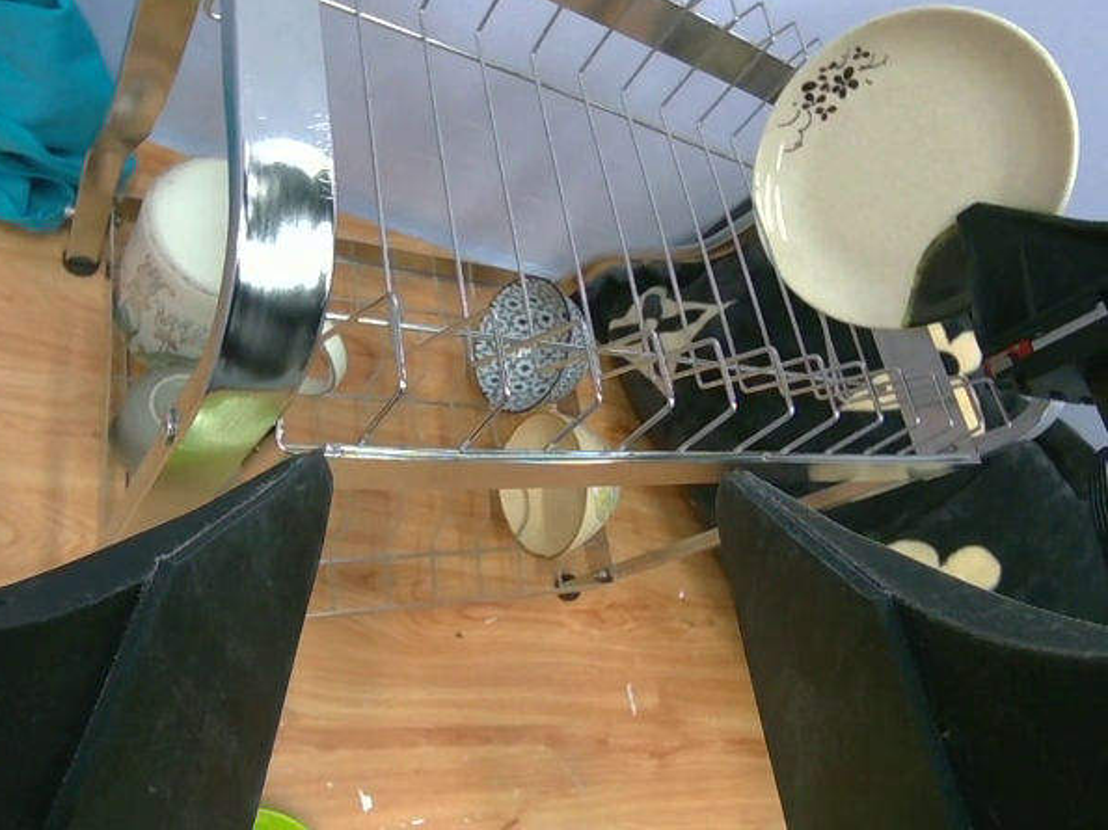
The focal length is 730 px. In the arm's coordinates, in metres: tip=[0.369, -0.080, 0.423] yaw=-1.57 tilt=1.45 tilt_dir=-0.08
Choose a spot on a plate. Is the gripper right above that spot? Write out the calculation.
Plate: pixel (932, 112)
Spot straight below the gripper: (163, 703)
Error right in the picture ≈ 0.214 m
Error up in the picture ≈ 0.244 m
Picture right, in the arm's axes = (cos(yaw), sin(yaw)) = (cos(-1.57), sin(-1.57)) = (0.001, -1.000)
Picture up, in the arm's axes = (-sin(yaw), cos(yaw)) = (1.000, 0.001)
Move = error right · picture right + error up · picture up = 0.214 · (0.001, -1.000) + 0.244 · (1.000, 0.001) = (0.244, -0.214) m
Target = tip + move = (0.369, -0.080) + (0.244, -0.214) = (0.613, -0.294) m
Distance to move = √(0.244² + (-0.214)²) = 0.325 m
Lined up (within 0.02 m)? 0.325 ≥ 0.02, so no
